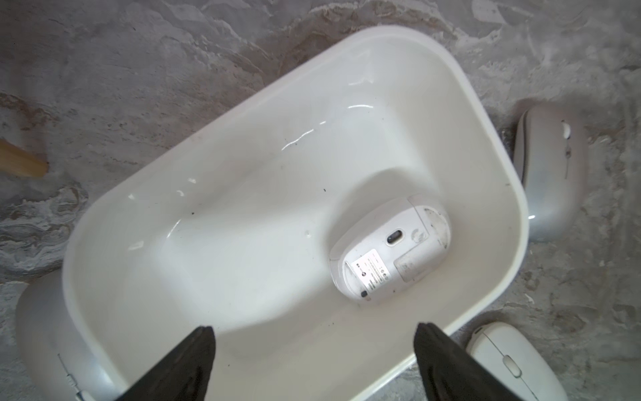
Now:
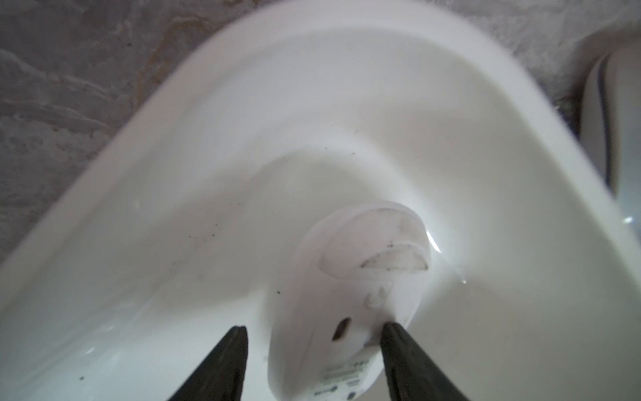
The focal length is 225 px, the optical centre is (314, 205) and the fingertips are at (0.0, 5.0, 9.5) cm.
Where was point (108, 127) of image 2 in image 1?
[262, 73]
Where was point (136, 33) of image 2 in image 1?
[292, 33]
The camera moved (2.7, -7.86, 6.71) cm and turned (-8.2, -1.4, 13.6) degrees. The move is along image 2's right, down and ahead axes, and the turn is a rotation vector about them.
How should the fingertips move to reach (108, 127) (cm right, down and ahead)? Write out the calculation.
In image 1: (262, 73)
Lens distortion: small
With the camera's turn undone = (262, 73) rotated by (8.2, 1.4, -13.6) degrees = (227, 45)
Shift in x = 227 - 108 = 119 px
Pixels from centre = 227 - 314 = -87 px
Depth = (focal length * move right - pixels from centre * move ahead) / shift = (225 * 2.7 - (-87) * 6.71) / 119 = (607.5 - (-583.77)) / 119 = 1191.27 / 119 = 10.0 cm
Right of the camera ~ -9.2 cm
Down from the camera ~ -3.2 cm
Offset = (right, down, depth) - fingertips = (-9.2, -3.2, 10.0) - (0.0, 5.0, 9.5) = (-9.2, -8.2, 0.5) cm
Is that point where the fingertips would close? no
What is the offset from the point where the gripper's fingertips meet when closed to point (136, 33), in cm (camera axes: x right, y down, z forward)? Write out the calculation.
In image 1: (292, 33)
Lens distortion: small
With the camera's turn undone = (292, 33) rotated by (8.2, 1.4, -13.6) degrees = (246, -12)
Shift in x = 246 - 136 = 110 px
Pixels from centre = 246 - 314 = -68 px
Depth = (focal length * move right - pixels from centre * move ahead) / shift = (225 * 2.7 - (-68) * 6.71) / 110 = (607.5 - (-456.28)) / 110 = 1063.78 / 110 = 9.7 cm
Right of the camera ~ -7.6 cm
Down from the camera ~ -6.9 cm
Offset = (right, down, depth) - fingertips = (-7.6, -6.9, 9.7) - (0.0, 5.0, 9.5) = (-7.6, -11.9, 0.2) cm
Is that point where the fingertips would close? no
